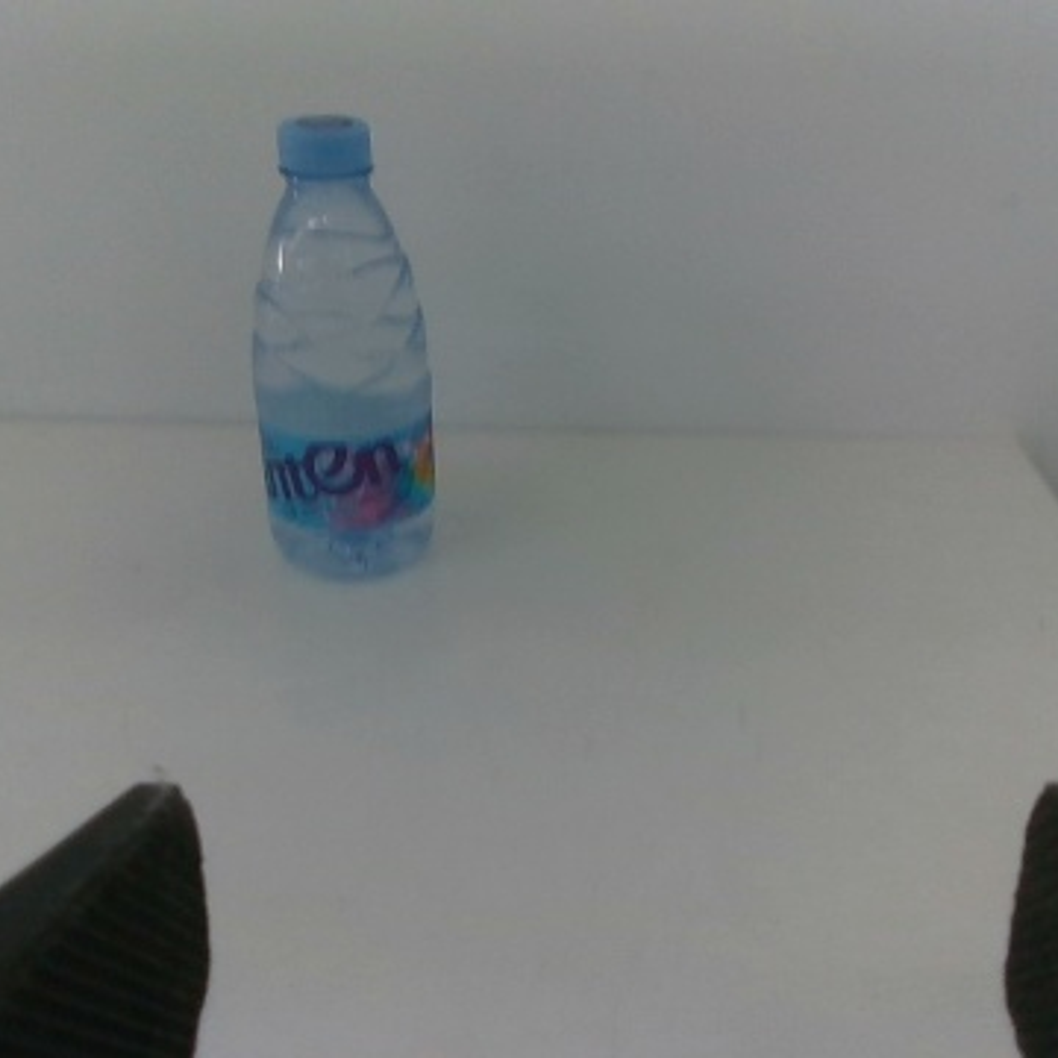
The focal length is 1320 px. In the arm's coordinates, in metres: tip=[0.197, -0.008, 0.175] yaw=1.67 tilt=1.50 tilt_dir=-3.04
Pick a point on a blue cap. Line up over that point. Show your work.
Blue cap: at (321, 136)
Spot straight below the gripper: below the image
Error right in the image ≈ -0.085 m
Error up in the image ≈ 0.381 m
Image right, in the arm's axes = (cos(yaw), sin(yaw)) = (cos(1.67), sin(1.67)) = (-0.099, 0.995)
Image up, in the arm's axes = (-sin(yaw), cos(yaw)) = (-0.995, -0.099)
Move = error right * image right + error up * image up = -0.085 * (-0.099, 0.995) + 0.381 * (-0.995, -0.099) = (-0.371, -0.122) m
Goal = tip + move = (0.197, -0.008) + (-0.371, -0.122) = (-0.174, -0.130) m
Length of the move = sqrt((-0.371)^2 + (-0.122)^2) = 0.391 m
Lined up before the move (within 0.02 m)? 0.391 >= 0.02, so no
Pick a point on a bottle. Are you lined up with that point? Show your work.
Bottle: at (342, 362)
Spot straight below the gripper: below the image
Error right in the image ≈ -0.081 m
Error up in the image ≈ 0.369 m
Image right, in the arm's axes = (cos(yaw), sin(yaw)) = (cos(1.67), sin(1.67)) = (-0.099, 0.995)
Image up, in the arm's axes = (-sin(yaw), cos(yaw)) = (-0.995, -0.099)
Move = error right * image right + error up * image up = -0.081 * (-0.099, 0.995) + 0.369 * (-0.995, -0.099) = (-0.359, -0.117) m
Goal = tip + move = (0.197, -0.008) + (-0.359, -0.117) = (-0.162, -0.125) m
Length of the move = sqrt((-0.359)^2 + (-0.117)^2) = 0.378 m
Lined up (within 0.02 m)? 0.378 >= 0.02, so no
